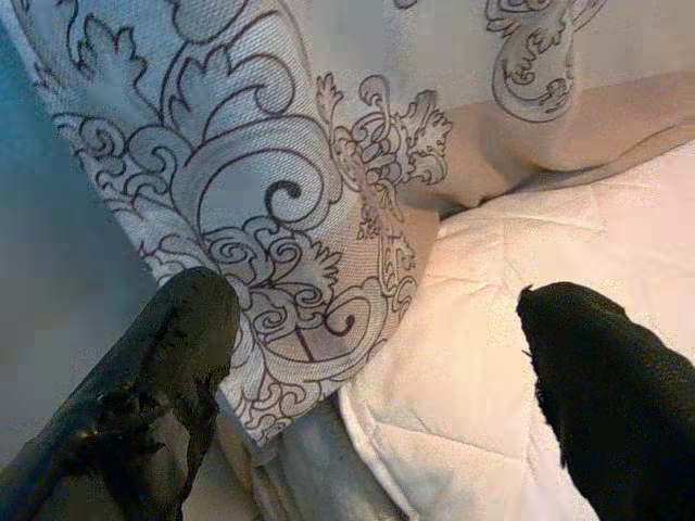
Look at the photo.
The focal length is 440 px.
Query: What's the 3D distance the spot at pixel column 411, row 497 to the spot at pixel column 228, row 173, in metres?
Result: 0.221
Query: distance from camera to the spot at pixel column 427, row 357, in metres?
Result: 0.287
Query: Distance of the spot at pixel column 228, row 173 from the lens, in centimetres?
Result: 17.5
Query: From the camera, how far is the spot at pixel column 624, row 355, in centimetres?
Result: 7.0
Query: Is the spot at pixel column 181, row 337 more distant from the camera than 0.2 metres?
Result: no
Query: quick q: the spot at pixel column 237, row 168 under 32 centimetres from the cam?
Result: yes
